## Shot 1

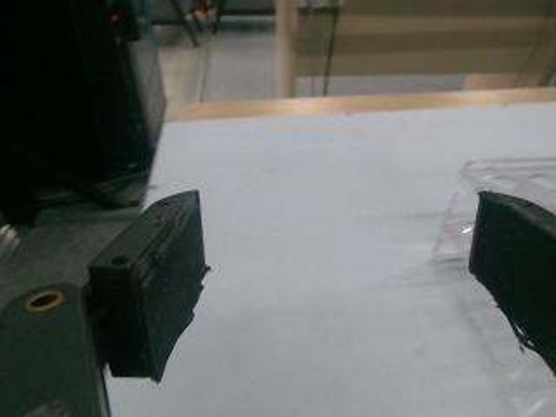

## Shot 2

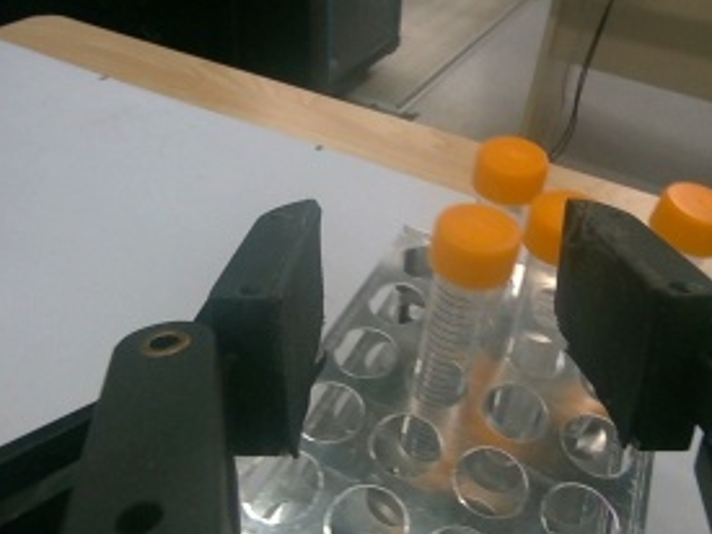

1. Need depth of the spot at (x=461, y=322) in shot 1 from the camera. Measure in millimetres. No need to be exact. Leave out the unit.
205
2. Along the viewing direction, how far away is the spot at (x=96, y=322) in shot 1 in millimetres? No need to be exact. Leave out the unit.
65
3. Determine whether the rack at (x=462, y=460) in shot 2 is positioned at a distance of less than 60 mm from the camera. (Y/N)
N
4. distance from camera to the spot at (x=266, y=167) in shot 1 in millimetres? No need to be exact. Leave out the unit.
333
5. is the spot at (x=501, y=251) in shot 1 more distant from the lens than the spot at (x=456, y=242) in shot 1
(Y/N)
N
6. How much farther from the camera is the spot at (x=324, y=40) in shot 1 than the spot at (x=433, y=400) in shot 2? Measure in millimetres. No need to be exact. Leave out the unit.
1321
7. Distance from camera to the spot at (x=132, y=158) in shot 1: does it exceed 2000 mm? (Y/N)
N
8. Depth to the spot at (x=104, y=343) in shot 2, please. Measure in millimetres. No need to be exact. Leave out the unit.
267
